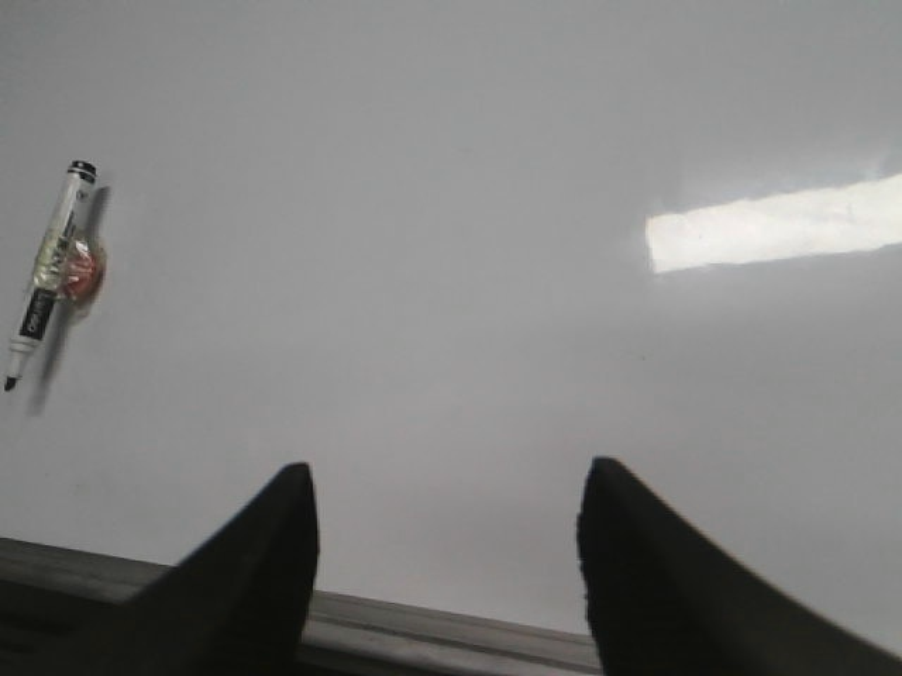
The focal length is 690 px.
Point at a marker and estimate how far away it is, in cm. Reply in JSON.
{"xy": [71, 210], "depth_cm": 40.4}
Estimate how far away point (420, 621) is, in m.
0.265
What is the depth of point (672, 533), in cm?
9.0
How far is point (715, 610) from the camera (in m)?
0.073
